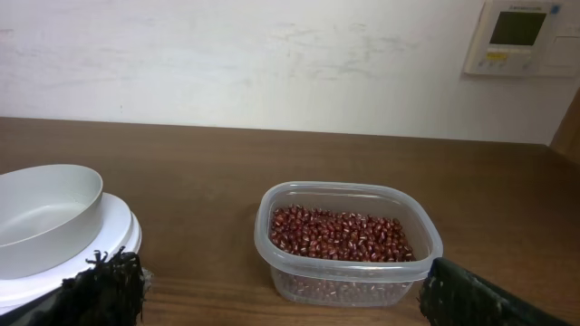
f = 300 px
What's the depth to the bowl at (31,247)? Answer: 22.0 cm.
Should the end effector go left or right so it's aligned with the bowl at (31,247)? Answer: Left.
